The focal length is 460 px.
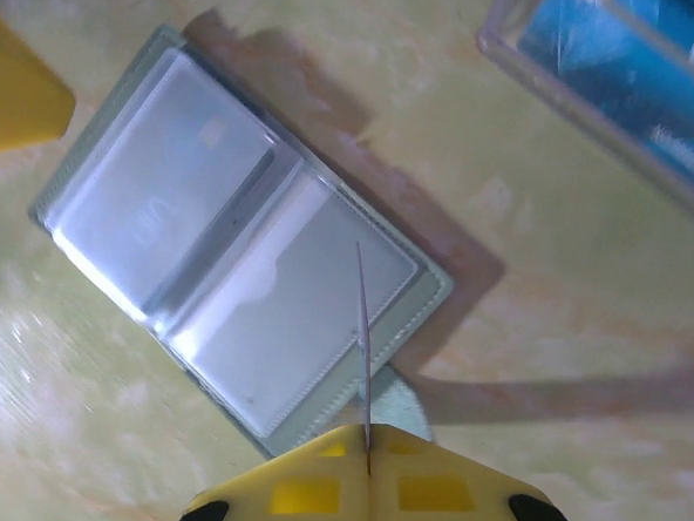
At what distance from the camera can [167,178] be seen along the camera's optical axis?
183 millimetres

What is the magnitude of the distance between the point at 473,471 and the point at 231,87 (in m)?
0.169

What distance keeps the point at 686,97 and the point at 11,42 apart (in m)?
0.193

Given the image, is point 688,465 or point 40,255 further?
point 40,255

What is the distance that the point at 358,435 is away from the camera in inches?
3.27

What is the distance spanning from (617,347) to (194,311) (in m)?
0.163

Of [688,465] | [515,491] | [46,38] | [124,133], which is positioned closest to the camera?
[515,491]

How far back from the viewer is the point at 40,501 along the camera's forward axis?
0.217m

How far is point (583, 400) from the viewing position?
164 millimetres

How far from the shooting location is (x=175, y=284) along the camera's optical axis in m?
0.186

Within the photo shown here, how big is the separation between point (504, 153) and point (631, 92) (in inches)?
1.70

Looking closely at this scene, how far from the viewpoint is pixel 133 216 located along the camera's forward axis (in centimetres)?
18.7

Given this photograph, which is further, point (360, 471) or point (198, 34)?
point (198, 34)

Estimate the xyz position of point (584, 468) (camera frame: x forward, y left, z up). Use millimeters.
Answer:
(165, -88, -78)

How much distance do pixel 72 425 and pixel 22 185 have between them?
4.46 inches

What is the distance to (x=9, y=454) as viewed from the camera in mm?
220

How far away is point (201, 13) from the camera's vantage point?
0.192m

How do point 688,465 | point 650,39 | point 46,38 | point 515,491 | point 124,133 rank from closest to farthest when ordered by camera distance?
1. point 515,491
2. point 650,39
3. point 688,465
4. point 124,133
5. point 46,38

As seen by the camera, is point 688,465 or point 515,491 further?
point 688,465

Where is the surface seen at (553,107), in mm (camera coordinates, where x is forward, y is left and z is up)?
(163, -75, 55)

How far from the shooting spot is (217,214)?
0.589 feet

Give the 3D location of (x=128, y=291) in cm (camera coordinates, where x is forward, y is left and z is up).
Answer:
(18.9, 9.0, -1.3)

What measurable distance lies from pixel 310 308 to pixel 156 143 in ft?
0.293
